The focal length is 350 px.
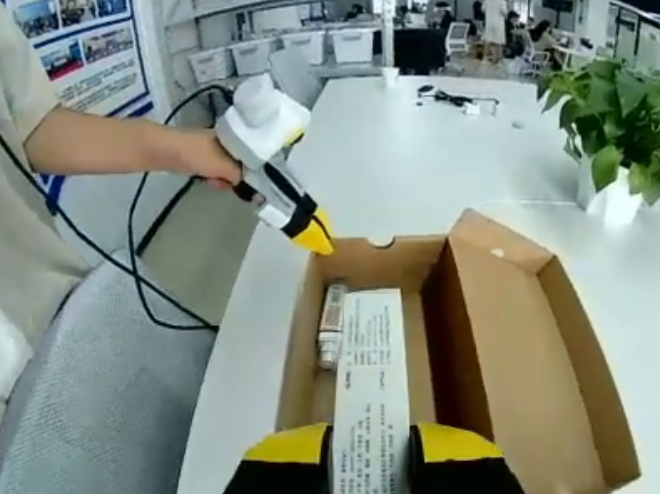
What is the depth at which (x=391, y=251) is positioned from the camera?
395mm

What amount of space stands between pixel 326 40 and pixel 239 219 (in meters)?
1.31

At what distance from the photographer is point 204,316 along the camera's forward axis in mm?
1500

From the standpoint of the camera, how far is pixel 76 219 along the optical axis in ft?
4.53

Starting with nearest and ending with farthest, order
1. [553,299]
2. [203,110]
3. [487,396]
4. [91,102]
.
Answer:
[487,396] < [553,299] < [91,102] < [203,110]

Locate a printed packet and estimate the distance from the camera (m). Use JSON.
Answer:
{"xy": [371, 413], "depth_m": 0.113}

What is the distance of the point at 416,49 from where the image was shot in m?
2.38

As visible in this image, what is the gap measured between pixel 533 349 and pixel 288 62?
1.30 meters

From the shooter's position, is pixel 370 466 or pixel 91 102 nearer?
pixel 370 466

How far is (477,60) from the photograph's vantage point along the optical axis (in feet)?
15.18

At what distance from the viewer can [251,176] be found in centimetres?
33.9

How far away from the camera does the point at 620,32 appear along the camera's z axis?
3.51 meters

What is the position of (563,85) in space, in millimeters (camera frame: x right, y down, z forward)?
(394, -294, 468)

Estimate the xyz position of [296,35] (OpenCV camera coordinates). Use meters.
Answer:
(-0.253, -1.377, 1.996)

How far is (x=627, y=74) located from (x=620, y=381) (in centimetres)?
45.4

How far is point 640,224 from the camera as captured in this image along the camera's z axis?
495mm

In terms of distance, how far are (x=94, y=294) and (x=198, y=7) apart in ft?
9.18

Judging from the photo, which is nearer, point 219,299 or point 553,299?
point 553,299

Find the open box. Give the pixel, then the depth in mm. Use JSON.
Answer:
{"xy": [538, 362], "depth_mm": 285}
